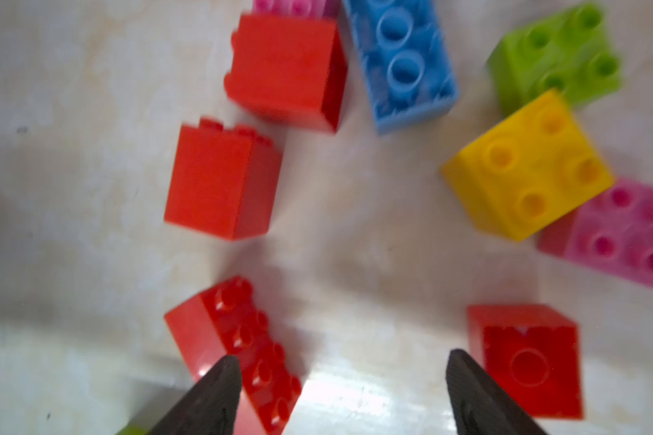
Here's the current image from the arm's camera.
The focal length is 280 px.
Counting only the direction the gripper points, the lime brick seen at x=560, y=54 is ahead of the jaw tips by 0.049 metres.
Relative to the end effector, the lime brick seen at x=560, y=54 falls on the right.
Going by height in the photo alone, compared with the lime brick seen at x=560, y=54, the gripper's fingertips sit lower.
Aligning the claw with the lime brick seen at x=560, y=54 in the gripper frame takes 0.077 metres right and 0.091 metres up.
